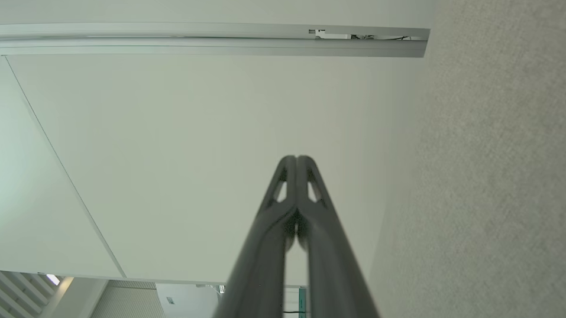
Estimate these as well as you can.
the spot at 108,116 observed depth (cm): 78.5
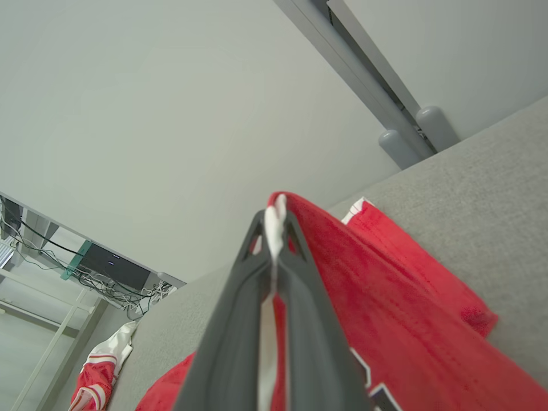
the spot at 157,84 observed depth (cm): 51.4
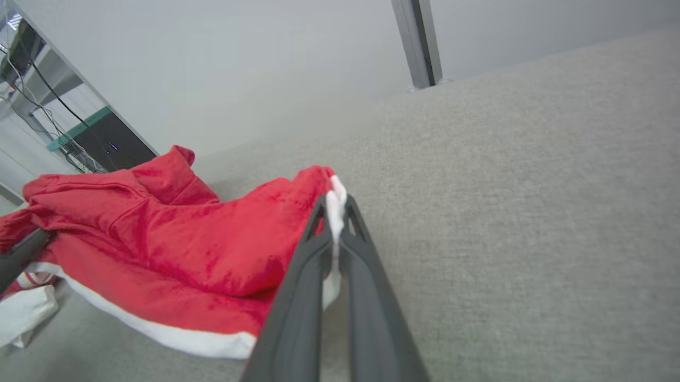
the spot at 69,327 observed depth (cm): 24.0
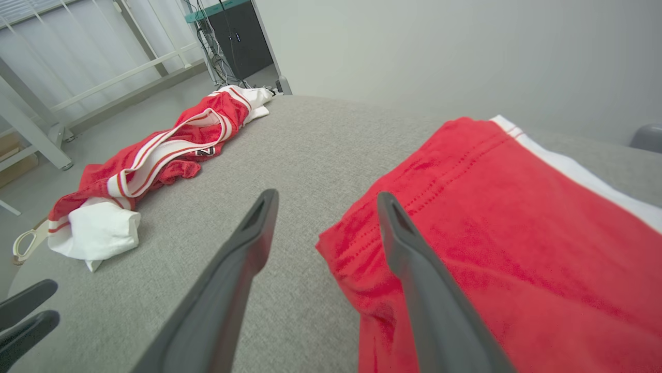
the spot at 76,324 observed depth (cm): 18.3
